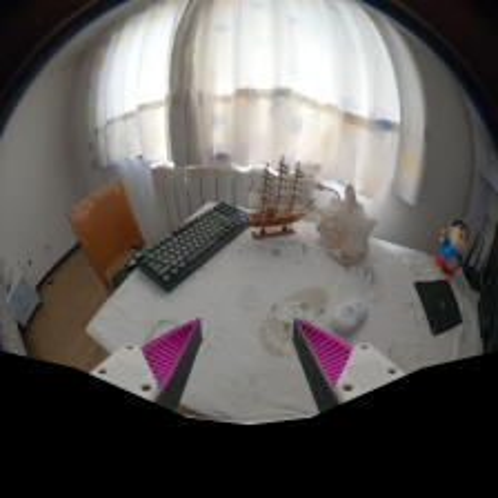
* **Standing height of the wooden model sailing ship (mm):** 189
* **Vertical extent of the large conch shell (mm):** 150
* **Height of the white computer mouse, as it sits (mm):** 22
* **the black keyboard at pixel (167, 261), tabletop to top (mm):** 47
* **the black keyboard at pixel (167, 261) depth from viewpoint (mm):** 423
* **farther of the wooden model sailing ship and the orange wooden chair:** orange wooden chair
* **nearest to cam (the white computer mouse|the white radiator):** white computer mouse
